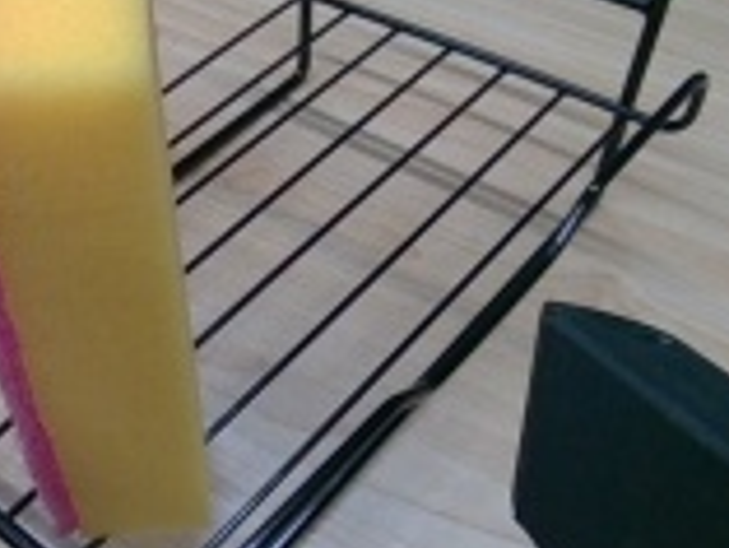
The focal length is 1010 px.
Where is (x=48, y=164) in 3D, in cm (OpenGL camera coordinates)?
(-3.8, 1.3, -11.7)

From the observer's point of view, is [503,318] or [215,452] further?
[503,318]

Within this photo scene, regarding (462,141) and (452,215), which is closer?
(452,215)

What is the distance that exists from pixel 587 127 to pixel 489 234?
58 mm

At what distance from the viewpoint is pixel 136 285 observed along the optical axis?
0.441 ft

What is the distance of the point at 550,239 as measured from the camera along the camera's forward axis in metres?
0.296

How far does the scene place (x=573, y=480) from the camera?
3.83 inches

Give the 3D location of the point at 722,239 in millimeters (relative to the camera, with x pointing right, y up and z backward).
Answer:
(96, 9, -306)

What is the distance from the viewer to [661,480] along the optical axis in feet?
0.283

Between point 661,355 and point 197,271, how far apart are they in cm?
20.6

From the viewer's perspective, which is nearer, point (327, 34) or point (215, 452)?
point (215, 452)

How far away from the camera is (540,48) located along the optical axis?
0.368 metres

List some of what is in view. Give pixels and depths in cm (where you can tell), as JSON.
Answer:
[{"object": "black wire rack", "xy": [420, 132]}, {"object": "yellow sponge", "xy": [67, 169], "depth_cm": 11.8}]

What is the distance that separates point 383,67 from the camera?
0.358 m

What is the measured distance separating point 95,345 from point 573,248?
18.5 cm

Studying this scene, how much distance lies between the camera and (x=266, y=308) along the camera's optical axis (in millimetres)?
280

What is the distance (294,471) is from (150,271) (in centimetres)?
12.2

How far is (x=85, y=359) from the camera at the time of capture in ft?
0.474
